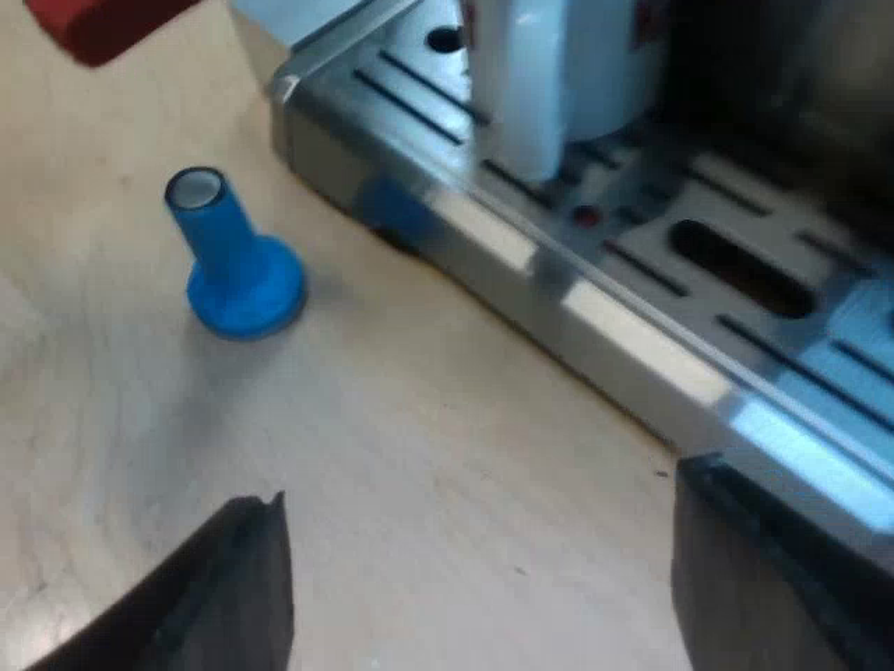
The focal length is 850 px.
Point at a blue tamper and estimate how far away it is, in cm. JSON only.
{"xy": [231, 259], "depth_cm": 34.2}
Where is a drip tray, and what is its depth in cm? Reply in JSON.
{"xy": [629, 350], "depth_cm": 29.1}
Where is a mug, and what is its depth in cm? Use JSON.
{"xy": [552, 70], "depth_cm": 26.0}
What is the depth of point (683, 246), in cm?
31.1
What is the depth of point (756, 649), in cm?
9.2
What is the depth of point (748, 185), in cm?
31.8
